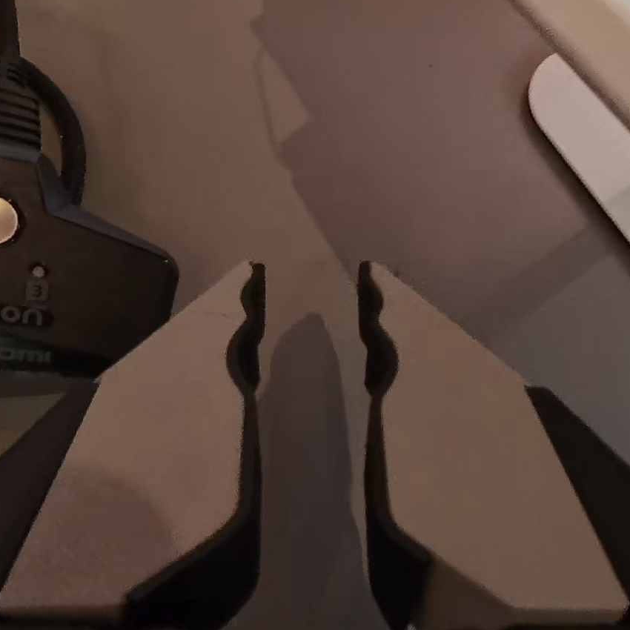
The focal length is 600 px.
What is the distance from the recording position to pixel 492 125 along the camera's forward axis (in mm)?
218

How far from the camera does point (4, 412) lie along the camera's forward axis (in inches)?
6.62

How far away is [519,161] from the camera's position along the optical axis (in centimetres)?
21.1

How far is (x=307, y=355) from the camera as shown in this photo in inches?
6.98

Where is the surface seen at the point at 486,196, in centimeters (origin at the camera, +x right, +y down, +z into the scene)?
(5.8, -4.0, 20.4)

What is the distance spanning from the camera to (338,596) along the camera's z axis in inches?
5.86

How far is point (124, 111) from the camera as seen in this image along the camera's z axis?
0.217 meters

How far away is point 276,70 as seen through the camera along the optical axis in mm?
228

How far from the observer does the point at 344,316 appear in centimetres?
18.3

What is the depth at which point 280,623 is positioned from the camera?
0.479 feet

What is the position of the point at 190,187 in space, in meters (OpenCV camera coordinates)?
(-0.043, -0.043, 0.203)

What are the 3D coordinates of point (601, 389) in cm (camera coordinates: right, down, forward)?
(8.4, 2.2, 17.4)
